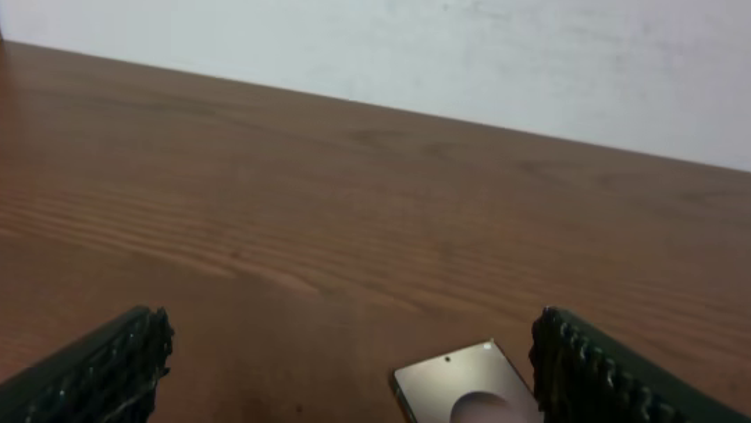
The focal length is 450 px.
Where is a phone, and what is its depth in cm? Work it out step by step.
Pixel: (462, 387)
Edges: (392, 381), (523, 381)
Apparent size = 523 - 392 = 131 px
True size ~ 7.9 cm
Depth = focal length * true size / apparent size = 450 * 7.9 / 131 = 27.1 cm
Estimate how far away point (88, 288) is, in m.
0.29
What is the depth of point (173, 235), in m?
0.34
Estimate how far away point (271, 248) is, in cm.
35.0
